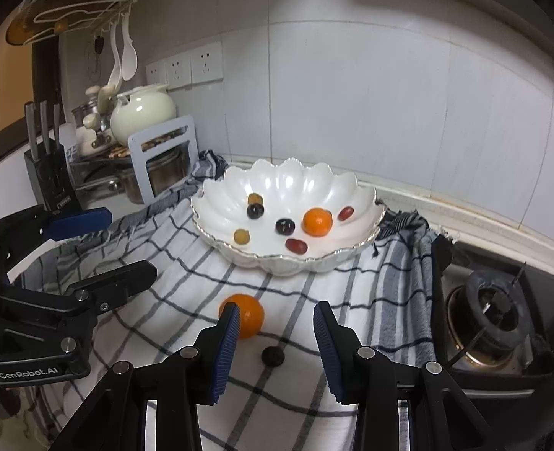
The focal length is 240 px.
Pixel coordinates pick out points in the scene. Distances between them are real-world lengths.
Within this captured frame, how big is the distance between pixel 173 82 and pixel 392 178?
539mm

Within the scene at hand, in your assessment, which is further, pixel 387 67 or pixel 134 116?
pixel 134 116

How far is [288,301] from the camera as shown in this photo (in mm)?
260

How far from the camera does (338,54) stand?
0.324 meters

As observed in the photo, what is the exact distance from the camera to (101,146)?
0.444 meters

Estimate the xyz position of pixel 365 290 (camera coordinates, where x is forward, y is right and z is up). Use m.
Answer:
(0.271, 0.111, -0.080)

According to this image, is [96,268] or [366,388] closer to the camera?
[366,388]

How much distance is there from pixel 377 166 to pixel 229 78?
34.9 centimetres

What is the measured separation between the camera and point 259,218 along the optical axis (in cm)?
39.1

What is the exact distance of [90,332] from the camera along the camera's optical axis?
0.068 metres

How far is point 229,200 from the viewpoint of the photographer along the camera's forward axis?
40.2 cm

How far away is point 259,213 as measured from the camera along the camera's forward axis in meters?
0.383

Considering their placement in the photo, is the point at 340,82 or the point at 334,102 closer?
the point at 340,82

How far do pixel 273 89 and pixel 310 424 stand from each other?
506 mm

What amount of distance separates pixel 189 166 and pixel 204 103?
159 mm

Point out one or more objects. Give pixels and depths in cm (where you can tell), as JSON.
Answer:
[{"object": "knife block", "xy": [48, 180]}, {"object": "white scalloped bowl", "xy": [350, 195], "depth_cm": 39.4}, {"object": "cream teapot", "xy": [143, 113], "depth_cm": 38.5}, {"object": "gas hob", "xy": [491, 318]}, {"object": "checked cloth", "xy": [293, 421], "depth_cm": 15.0}, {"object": "small dark fruit", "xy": [272, 356], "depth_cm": 19.7}]

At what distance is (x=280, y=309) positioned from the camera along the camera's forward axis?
25.3 centimetres

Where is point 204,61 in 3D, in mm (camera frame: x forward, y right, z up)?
(408, -156, 362)
